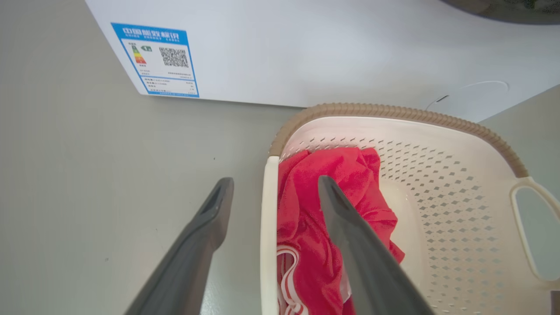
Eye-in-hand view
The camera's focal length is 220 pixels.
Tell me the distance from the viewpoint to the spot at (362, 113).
21.5cm
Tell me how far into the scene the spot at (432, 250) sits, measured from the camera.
30.1cm
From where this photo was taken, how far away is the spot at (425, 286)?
28.8cm
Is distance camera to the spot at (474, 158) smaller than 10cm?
no
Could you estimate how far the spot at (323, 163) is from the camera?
23.3cm
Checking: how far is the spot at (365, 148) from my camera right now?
26.5cm
